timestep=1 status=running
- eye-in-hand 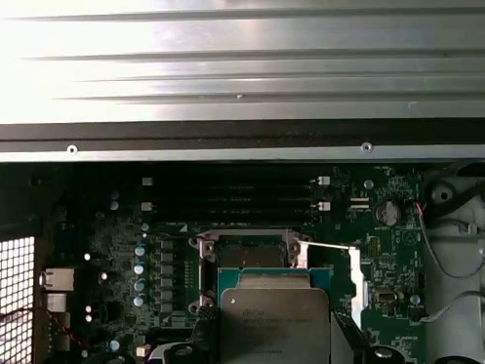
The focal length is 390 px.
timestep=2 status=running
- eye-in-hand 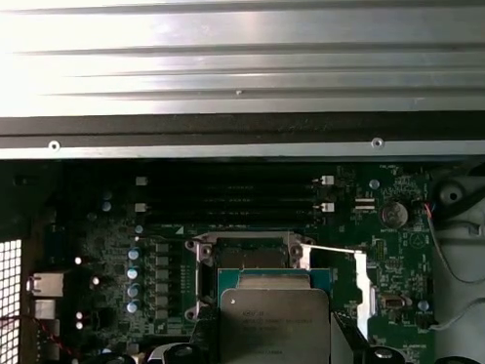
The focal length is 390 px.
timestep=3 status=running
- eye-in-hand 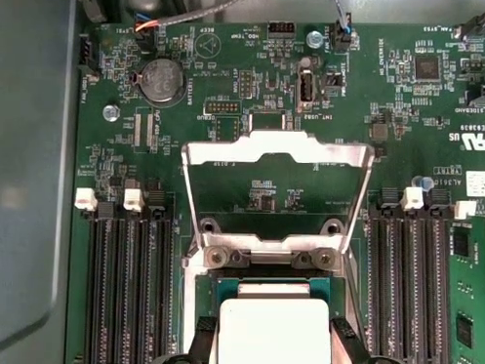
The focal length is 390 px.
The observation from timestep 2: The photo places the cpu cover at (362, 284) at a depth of 25.1 centimetres.
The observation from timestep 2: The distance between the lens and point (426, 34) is 32.6 centimetres.
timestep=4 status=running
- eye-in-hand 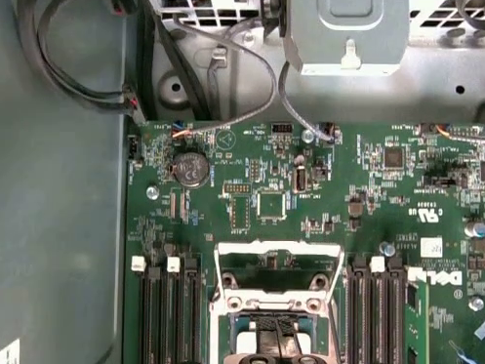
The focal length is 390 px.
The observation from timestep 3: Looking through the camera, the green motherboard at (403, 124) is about 17.4 centimetres away.
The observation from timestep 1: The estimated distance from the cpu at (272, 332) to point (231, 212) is 18.2 centimetres.
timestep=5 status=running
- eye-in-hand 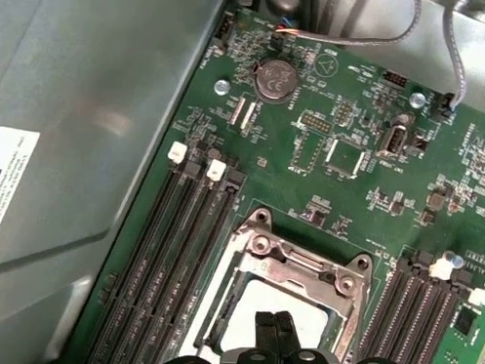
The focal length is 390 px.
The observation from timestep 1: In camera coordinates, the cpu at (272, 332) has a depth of 14.7 centimetres.
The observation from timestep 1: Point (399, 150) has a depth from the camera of 17.4 centimetres.
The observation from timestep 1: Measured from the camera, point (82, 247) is 33.1 centimetres away.
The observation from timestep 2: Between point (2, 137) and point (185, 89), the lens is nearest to point (2, 137).
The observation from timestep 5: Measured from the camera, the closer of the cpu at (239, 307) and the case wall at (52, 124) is the case wall.
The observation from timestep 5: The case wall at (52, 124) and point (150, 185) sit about 9.8 centimetres from each other.
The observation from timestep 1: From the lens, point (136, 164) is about 33.2 centimetres away.
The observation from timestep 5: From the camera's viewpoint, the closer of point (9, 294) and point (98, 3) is point (98, 3).
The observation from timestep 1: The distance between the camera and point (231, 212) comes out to 32.5 centimetres.
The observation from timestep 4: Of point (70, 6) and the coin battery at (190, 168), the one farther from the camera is the coin battery at (190, 168).
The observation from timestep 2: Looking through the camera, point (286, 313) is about 14.9 centimetres away.
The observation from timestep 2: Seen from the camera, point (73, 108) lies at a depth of 34.0 centimetres.
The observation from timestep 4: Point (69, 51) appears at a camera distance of 16.7 centimetres.
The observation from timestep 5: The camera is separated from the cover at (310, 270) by 19.1 centimetres.
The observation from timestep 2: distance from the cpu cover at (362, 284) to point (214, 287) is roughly 11.4 centimetres
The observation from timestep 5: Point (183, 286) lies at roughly 19.6 centimetres from the camera.
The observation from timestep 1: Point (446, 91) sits 34.0 centimetres from the camera.
